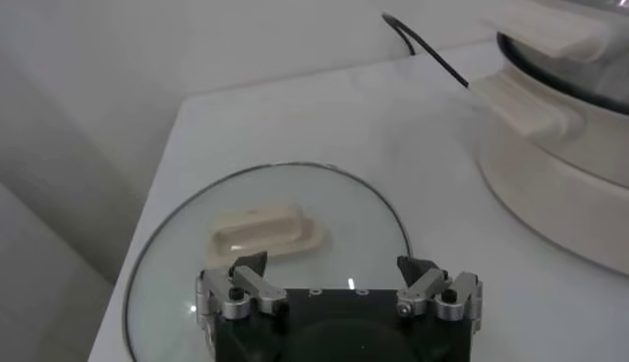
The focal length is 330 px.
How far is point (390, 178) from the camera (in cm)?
37.9
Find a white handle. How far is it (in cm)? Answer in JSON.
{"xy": [541, 118], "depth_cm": 22.6}
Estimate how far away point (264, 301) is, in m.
0.144
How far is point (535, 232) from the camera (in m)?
0.301
